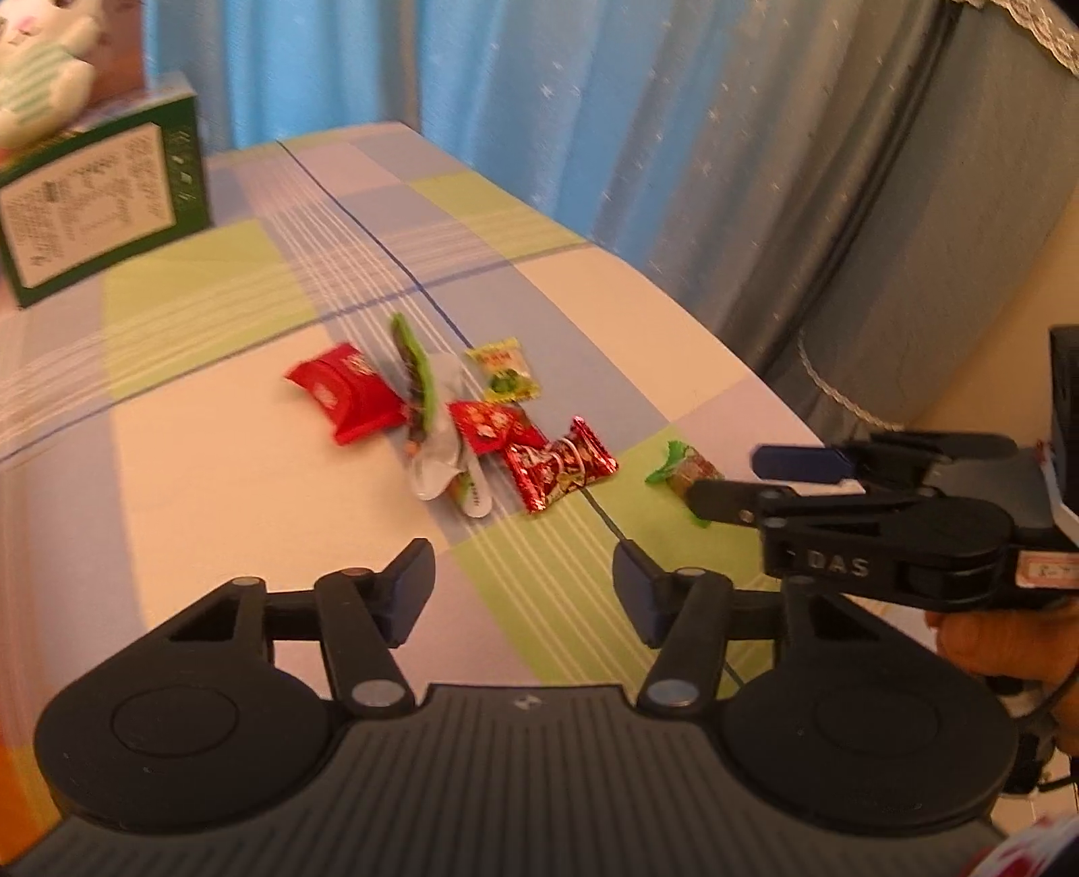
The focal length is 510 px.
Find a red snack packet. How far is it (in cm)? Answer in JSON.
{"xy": [350, 391], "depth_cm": 23.6}
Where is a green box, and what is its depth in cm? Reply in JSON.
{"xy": [148, 159], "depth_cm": 26.8}
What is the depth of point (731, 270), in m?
0.995
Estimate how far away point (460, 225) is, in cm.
39.6
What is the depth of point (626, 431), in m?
0.278
